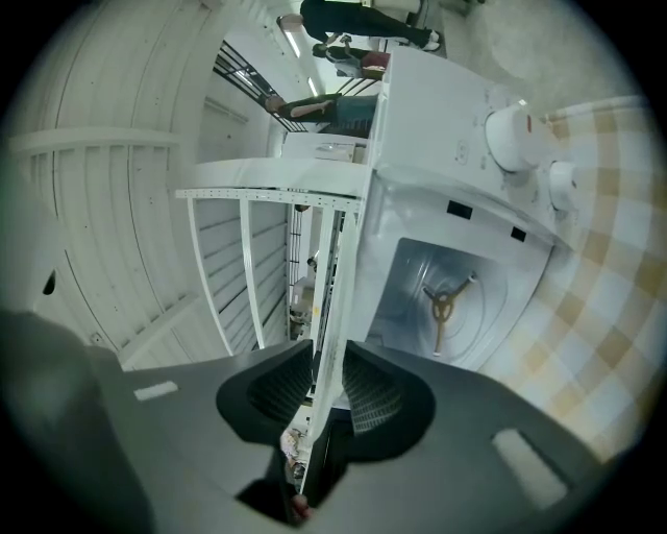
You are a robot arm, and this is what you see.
the point at (400, 217) z distance from camera = 11.1 centimetres
est. distance the point at (400, 217) to the point at (385, 304) = 37.7 centimetres
sensor-to-point at (385, 304) distance = 44.0 centimetres
the point at (434, 290) distance from lens = 32.0 centimetres
sensor-to-point at (359, 320) distance = 15.1 centimetres
camera depth of the point at (410, 127) = 6.4 centimetres
the point at (271, 334) vs the point at (214, 258) closest = the point at (214, 258)
